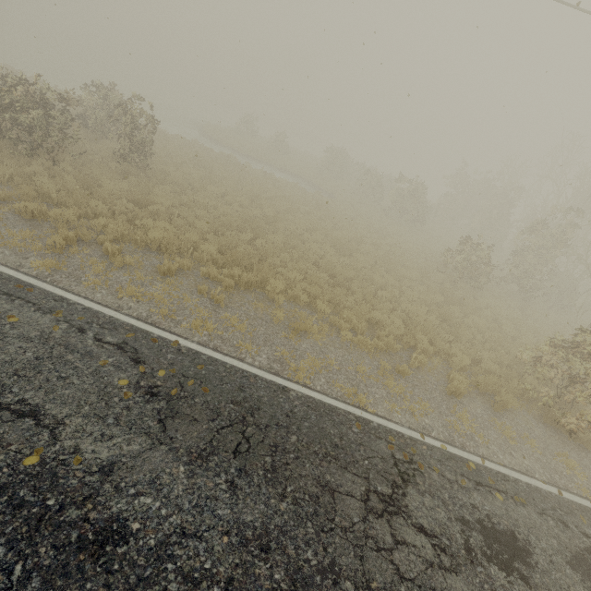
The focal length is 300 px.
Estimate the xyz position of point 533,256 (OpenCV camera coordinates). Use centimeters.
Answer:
(1295, -214, 1609)

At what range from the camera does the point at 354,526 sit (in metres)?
4.36

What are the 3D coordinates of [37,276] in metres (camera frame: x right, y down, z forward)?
(-5.81, -0.43, 6.65)

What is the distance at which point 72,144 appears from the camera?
1312 centimetres

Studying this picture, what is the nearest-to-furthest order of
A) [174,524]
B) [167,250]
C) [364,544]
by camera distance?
[174,524]
[364,544]
[167,250]

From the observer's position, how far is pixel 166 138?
19891 mm

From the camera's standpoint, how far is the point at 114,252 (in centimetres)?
803

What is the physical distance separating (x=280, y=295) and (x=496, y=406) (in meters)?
6.69

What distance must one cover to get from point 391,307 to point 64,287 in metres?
9.88

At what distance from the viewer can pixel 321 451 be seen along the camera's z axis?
17.1 feet

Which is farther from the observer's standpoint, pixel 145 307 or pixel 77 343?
pixel 145 307

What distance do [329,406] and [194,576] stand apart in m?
3.47

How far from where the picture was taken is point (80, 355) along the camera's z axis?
5211mm

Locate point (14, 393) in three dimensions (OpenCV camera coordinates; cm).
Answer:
(-412, 144, 433)

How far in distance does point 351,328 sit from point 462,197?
28954 mm

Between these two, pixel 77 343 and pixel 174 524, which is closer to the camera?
pixel 174 524

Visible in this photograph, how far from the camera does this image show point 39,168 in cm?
1026

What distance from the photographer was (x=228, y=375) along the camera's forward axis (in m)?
5.96

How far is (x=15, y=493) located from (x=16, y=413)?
44.9 inches

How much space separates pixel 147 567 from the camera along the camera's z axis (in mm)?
3312

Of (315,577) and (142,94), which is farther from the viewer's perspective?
(142,94)

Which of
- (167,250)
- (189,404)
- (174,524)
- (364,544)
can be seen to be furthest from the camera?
(167,250)

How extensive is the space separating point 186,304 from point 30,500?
4609 millimetres
